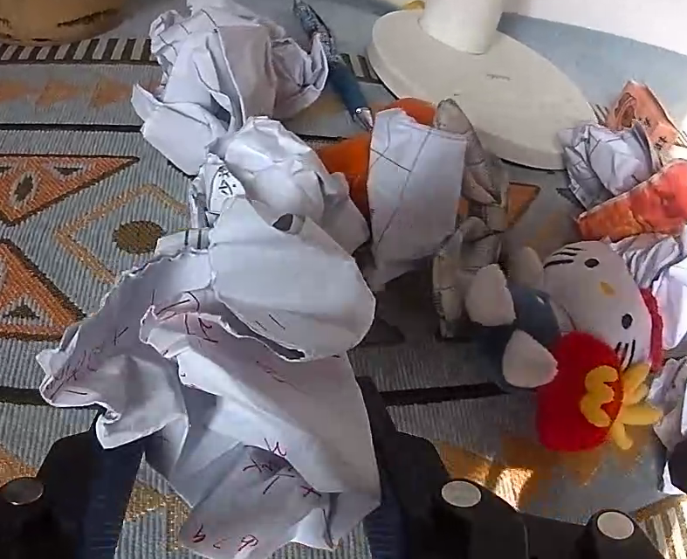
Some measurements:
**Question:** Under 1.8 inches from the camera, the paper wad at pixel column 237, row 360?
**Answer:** No.

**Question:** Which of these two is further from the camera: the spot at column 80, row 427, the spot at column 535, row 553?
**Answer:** The spot at column 80, row 427.

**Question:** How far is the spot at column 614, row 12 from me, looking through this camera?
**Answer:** 15.7 inches.

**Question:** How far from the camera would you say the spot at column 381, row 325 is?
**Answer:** 7.4 inches.

